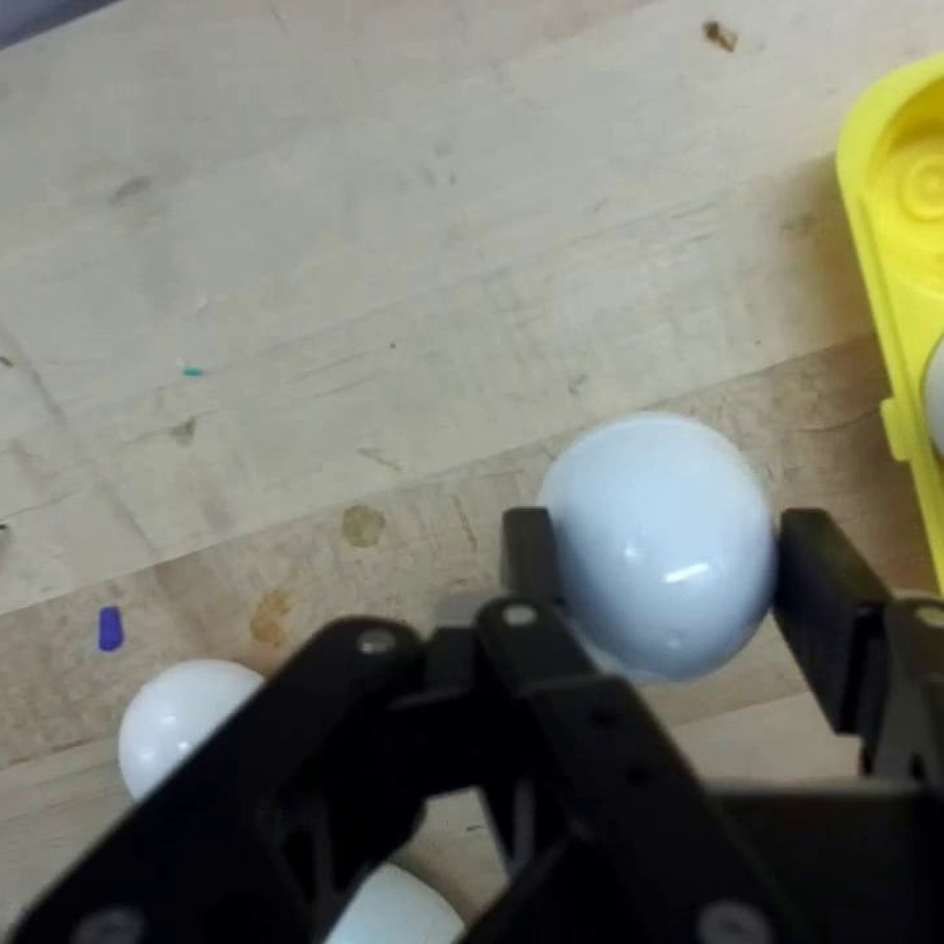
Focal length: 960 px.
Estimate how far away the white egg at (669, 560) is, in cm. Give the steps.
Actual size ≈ 5.0 cm
Endpoints: (628, 416), (702, 674)
Apparent size = √((702 - 628)² + (674 - 416)²) = 268 px
Depth = focal length × actual size / apparent size = 960 × 5.0 / 268 = 17.9 cm
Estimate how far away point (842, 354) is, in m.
0.24
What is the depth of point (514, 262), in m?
0.24
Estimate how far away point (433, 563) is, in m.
0.27
